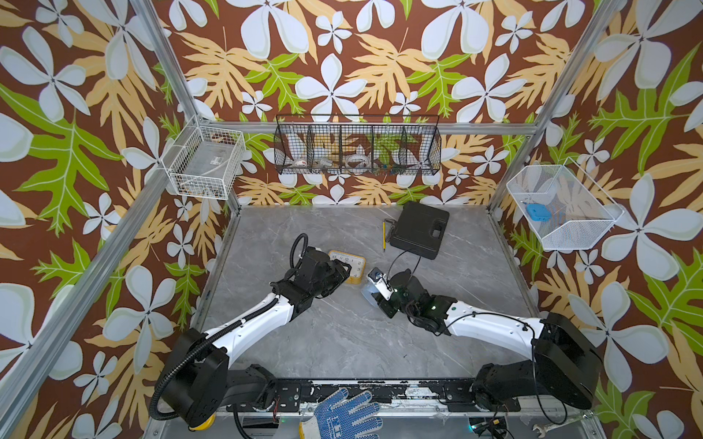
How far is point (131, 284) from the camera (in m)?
0.669
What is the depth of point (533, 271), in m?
0.995
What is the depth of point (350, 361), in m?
0.822
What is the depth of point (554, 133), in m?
0.904
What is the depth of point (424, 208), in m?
1.165
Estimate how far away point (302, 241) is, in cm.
111.0
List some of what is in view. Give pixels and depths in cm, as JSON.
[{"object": "blue object in basket", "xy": [537, 212], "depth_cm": 84.9}, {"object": "black plastic tool case", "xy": [419, 229], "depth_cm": 106.9}, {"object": "black wire basket", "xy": [341, 144], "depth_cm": 98.2}, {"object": "yellow pencil", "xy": [384, 227], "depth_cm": 115.2}]
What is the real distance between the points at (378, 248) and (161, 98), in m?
0.865
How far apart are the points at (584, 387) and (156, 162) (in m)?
1.069
